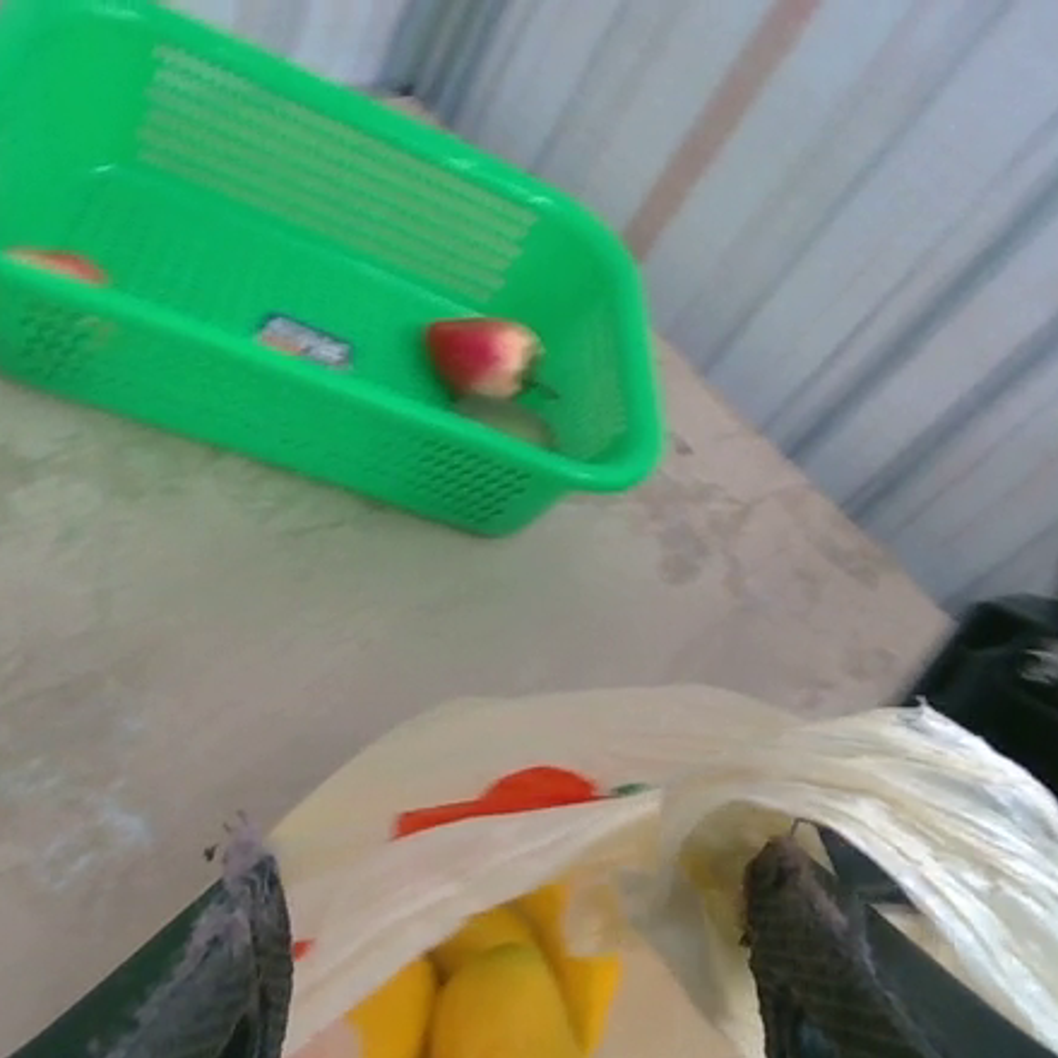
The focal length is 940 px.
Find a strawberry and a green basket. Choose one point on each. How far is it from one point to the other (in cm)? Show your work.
Strawberry: at (482, 354), depth ≈ 56.1 cm
Green basket: at (241, 193), depth ≈ 59.0 cm
Difference in the image plane ≈ 18.8 cm
Depth difference = 59.0 - 56.1 = 2.9 cm
Distance = √(difference in the image plane² + depth difference²) = √(18.8² + 2.9²) = 19.0 cm
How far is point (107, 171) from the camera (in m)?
0.561
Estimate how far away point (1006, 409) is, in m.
0.695
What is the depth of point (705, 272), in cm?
78.9
